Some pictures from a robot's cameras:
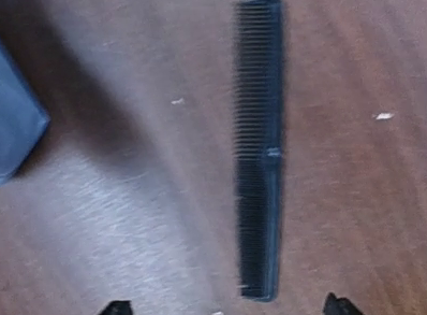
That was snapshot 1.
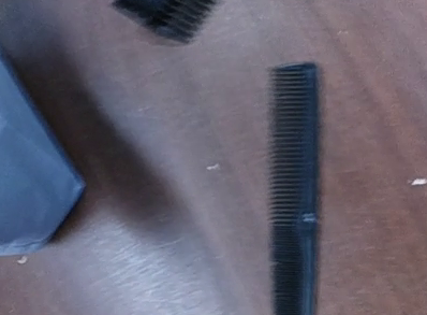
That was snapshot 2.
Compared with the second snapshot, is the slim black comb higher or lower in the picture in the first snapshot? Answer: higher
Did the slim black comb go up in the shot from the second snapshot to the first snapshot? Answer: yes
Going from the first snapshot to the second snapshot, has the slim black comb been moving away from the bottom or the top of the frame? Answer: the top
